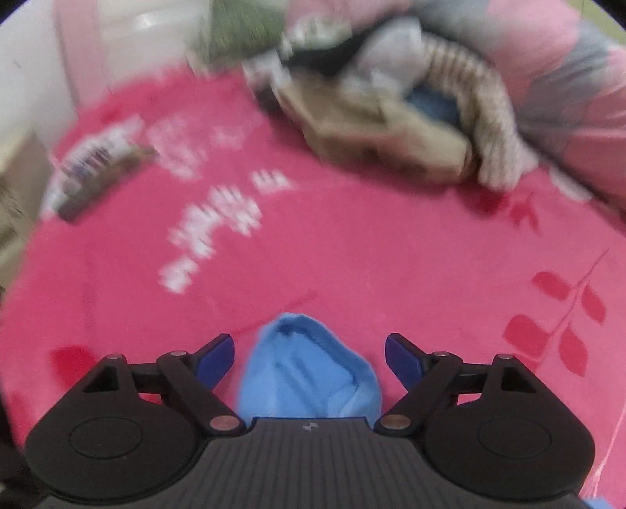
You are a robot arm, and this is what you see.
- Please tell me the depth of the surface at (184, 150) as seen from the camera. In inches, please. Digits only.
= 14.3
- Can you tell me whether the surface at (180, 188) or the surface at (95, 324) is closer to the camera?
= surface at (95, 324)
- which of the surface at (481, 455) and the surface at (454, 66) does the camera see from farther away
= surface at (454, 66)
- What's the range from the camera to the surface at (353, 333) in inches? Digits only.
= 8.1
- Please tell me the depth of the surface at (63, 266) as seen from the camera. In inches, please. Digits only.
= 8.4
